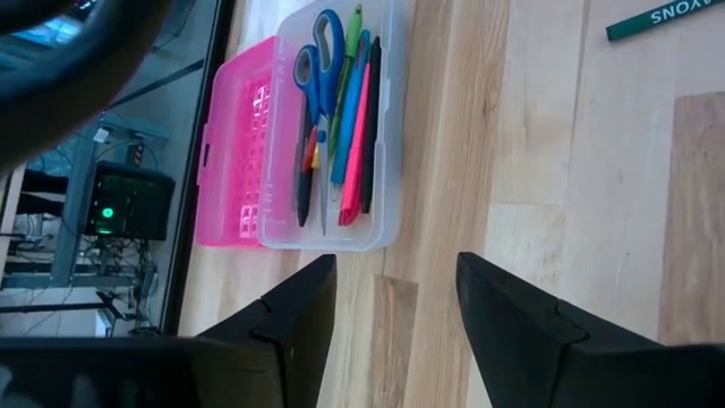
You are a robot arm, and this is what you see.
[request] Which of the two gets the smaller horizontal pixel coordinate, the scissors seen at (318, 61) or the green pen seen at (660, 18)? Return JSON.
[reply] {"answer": "the scissors"}
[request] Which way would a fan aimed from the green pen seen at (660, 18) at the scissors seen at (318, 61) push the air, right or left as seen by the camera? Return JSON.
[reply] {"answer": "left"}
